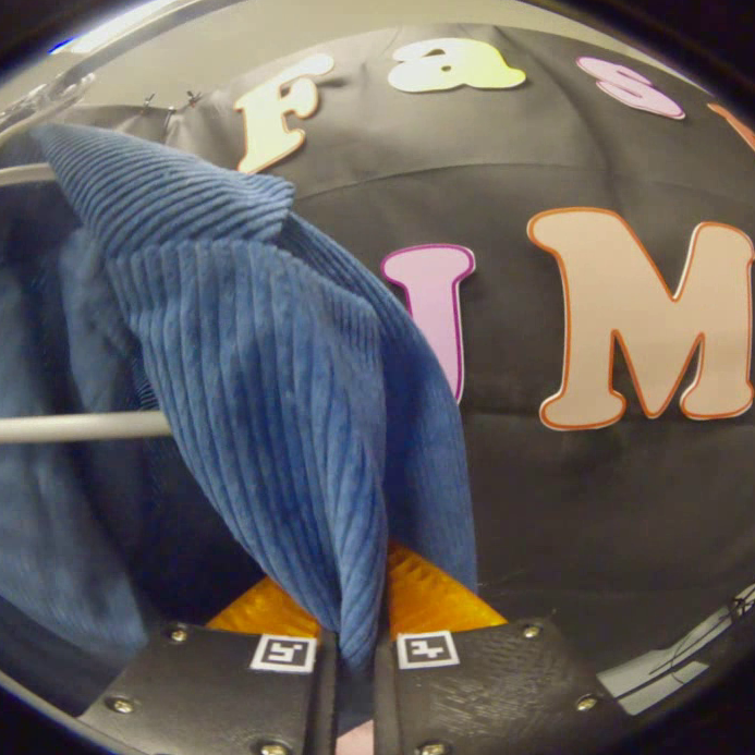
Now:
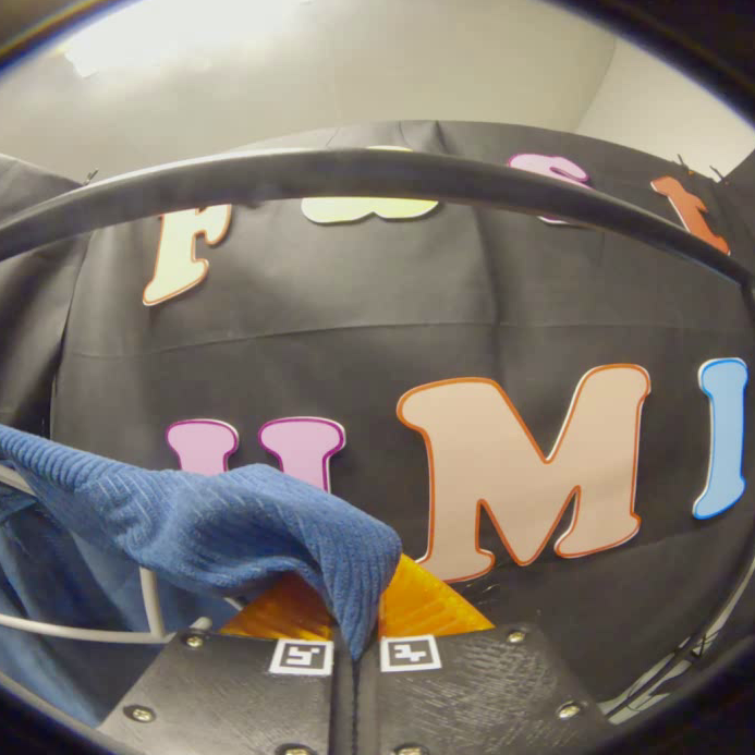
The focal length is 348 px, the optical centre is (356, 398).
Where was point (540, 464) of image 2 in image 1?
[668, 302]
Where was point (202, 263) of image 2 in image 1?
[297, 132]
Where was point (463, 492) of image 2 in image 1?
[596, 323]
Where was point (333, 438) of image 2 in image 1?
[463, 262]
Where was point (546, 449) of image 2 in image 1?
[672, 287]
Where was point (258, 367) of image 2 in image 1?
[376, 207]
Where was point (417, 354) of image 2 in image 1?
[538, 190]
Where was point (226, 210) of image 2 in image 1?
[311, 91]
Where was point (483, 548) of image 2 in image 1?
[615, 389]
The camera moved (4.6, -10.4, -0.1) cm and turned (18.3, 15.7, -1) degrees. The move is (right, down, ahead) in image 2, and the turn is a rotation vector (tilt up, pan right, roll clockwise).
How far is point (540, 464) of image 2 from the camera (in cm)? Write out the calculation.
Same point in image 1: (668, 302)
Lens distortion: too large to triangulate
Depth ≈ 37.2 cm
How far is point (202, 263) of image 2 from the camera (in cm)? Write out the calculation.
Same point in image 1: (297, 132)
Lens distortion: too large to triangulate
Depth ≈ 53.8 cm
